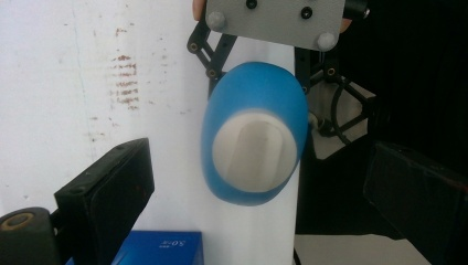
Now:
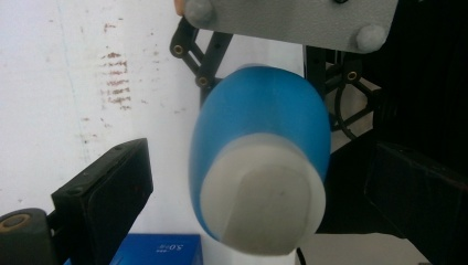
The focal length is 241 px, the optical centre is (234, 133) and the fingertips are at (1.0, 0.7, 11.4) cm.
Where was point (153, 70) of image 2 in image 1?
[161, 72]
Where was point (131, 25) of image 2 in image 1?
[142, 30]
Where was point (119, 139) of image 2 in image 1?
[126, 138]
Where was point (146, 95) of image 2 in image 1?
[153, 96]
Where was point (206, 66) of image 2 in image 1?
[215, 61]
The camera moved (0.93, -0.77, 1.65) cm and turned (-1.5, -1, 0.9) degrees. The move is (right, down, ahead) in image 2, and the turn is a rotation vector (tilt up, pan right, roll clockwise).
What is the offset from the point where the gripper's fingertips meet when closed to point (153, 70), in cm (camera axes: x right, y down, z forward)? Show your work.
Match in image 1: (161, 72)
Lens distortion: small
With the camera's turn undone = (161, 72) rotated by (1.5, 1, -0.9) degrees = (164, 67)
Shift in x = 164 − 153 = 11 px
Pixels from centre = 164 − 234 = -70 px
Depth = (focal length × move right − pixels from centre × move ahead) / shift = (241 × 0.93 − (-70) × 1.65) / 11 = (224.13 − (-115.5)) / 11 = 339.63 / 11 = 30.9 cm
Right of the camera = (x − centre x) × depth / focal length = (153 − 234) × 30.9 / 241 = -10.4 cm
Down from the camera = (y − centre y) × depth / focal length = (70 − 133) × 30.9 / 241 = -8.1 cm
Offset = (right, down, depth) − fingertips = (-10.4, -8.1, 30.9) − (1.0, 0.7, 11.4) = (-11.4, -8.8, 19.5) cm
If I closed now, would that point be between the fingertips? no
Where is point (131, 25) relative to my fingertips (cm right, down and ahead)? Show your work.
Match in image 1: (142, 30)
Lens distortion: small
With the camera's turn undone = (142, 30) rotated by (1.5, 1, -0.9) degrees = (144, 25)
Shift in x = 144 − 131 = 13 px
Pixels from centre = 144 − 234 = -90 px
Depth = (focal length × move right − pixels from centre × move ahead) / shift = (241 × 0.93 − (-90) × 1.65) / 13 = (224.13 − (-148.5)) / 13 = 372.63 / 13 = 28.7 cm
Right of the camera = (x − centre x) × depth / focal length = (131 − 234) × 28.7 / 241 = -12.3 cm
Down from the camera = (y − centre y) × depth / focal length = (25 − 133) × 28.7 / 241 = -12.9 cm
Offset = (right, down, depth) − fingertips = (-12.3, -12.9, 28.7) − (1.0, 0.7, 11.4) = (-13.3, -13.6, 17.3) cm
If I closed now, would that point be between the fingertips? no
